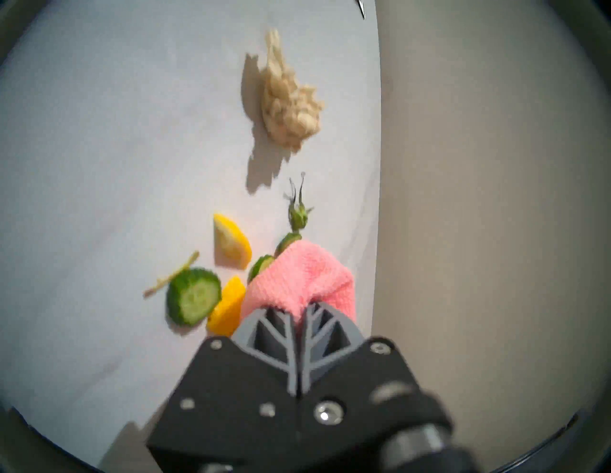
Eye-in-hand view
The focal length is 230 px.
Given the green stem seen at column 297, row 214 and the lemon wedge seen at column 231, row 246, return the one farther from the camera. the green stem
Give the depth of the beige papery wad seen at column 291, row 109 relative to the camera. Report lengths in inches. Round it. 5 inches
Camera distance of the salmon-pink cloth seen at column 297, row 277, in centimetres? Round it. 11 centimetres
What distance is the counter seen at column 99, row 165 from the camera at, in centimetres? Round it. 6 centimetres
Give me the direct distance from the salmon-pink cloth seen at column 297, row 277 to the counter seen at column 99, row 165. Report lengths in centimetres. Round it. 9 centimetres
